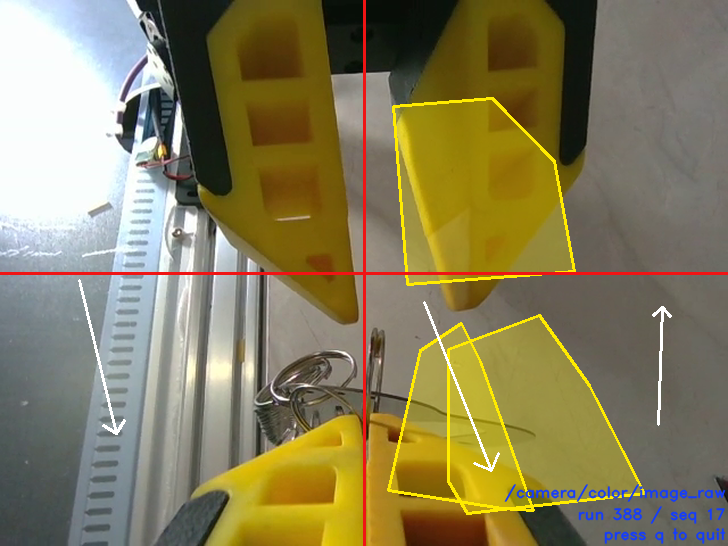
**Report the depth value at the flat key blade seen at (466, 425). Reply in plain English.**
That's 0.373 meters.

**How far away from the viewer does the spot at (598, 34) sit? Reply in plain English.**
Roughly 0.567 meters.

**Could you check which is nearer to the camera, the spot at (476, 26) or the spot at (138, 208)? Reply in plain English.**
The spot at (476, 26) is in front.

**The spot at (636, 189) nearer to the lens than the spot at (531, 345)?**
No.

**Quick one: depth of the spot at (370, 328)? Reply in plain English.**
Maybe 0.397 meters.

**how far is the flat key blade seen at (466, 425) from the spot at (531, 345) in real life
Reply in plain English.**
roughly 0.097 meters

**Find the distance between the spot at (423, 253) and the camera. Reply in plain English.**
Looks like 0.429 meters.

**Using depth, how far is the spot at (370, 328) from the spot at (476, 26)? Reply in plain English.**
Roughly 0.329 meters in a straight line.

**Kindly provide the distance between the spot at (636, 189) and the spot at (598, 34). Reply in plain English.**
Around 0.231 meters.

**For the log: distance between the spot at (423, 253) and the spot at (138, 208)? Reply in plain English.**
I get 0.273 meters.

